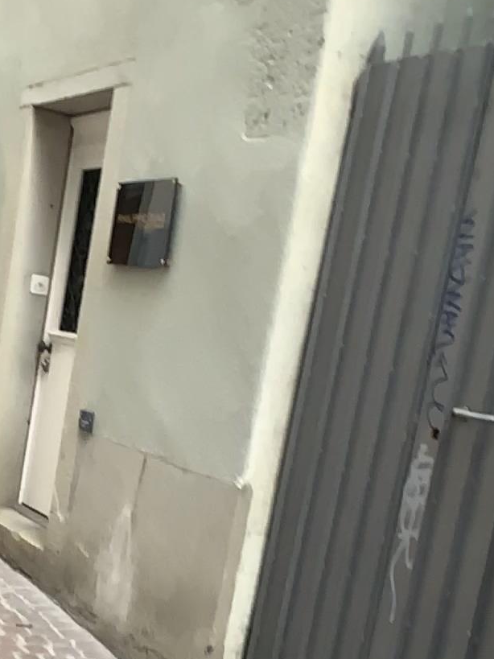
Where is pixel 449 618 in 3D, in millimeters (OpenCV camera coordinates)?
(495, 705, 3092)

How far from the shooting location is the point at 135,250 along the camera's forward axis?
467 centimetres

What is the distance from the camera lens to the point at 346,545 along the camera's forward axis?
3525 mm

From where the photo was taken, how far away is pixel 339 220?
3.86 metres

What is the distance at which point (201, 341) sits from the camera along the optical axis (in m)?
4.19

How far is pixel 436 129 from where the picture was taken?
353cm

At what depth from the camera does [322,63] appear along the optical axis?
3862 millimetres

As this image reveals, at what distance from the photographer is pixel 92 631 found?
4.64 meters

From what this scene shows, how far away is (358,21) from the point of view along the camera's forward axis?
3.90 m

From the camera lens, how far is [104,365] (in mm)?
4877
